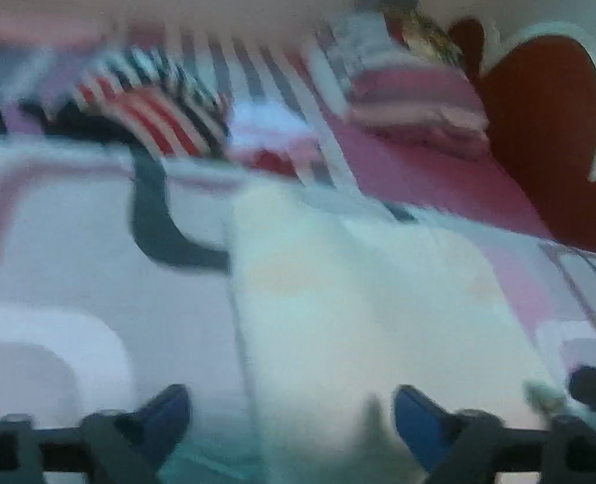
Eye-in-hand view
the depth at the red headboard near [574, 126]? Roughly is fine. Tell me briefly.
45 inches, roughly.
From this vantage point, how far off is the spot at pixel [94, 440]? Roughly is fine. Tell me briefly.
About 3 inches from the camera.
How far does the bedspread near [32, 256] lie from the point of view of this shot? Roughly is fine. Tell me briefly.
Estimated at 8 inches.
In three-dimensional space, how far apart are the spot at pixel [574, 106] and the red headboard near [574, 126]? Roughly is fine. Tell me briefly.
Somewhere around 3 inches.
